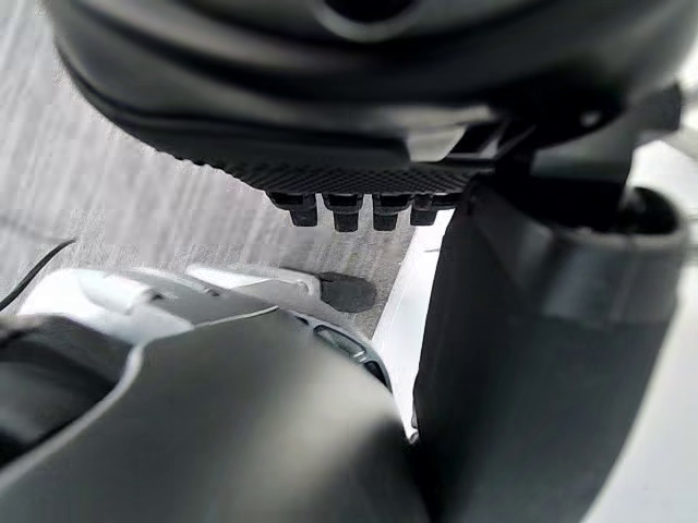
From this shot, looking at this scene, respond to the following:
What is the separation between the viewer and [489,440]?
5.7cm

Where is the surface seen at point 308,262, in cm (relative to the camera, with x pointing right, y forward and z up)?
(-10.3, 57.5, 3.2)

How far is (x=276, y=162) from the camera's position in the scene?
0.224 feet

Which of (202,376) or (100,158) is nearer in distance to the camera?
(202,376)

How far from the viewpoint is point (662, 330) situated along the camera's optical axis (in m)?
0.044

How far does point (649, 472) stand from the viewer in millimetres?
131

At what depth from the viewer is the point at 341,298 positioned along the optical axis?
1.905 feet

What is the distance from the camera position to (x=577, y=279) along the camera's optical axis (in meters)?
0.041

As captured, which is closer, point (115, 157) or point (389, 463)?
point (389, 463)

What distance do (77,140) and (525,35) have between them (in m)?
0.697

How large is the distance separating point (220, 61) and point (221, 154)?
0.075ft

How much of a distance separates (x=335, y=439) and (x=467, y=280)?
0.042 meters

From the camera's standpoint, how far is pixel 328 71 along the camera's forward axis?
45 mm

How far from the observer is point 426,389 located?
71 millimetres

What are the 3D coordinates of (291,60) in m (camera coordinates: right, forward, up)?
(-0.010, 0.043, 0.029)

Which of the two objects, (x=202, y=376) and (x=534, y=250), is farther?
(x=202, y=376)

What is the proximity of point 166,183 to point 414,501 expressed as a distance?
1.985ft

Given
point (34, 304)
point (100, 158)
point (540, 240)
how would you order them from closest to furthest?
point (540, 240) → point (34, 304) → point (100, 158)

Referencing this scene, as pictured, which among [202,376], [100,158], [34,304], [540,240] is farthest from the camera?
[100,158]

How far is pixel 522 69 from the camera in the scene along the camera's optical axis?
0.138 ft

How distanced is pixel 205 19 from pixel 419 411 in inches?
3.11

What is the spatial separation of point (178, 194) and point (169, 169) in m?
0.041

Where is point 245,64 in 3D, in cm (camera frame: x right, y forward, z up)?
(-1.6, 4.4, 2.9)
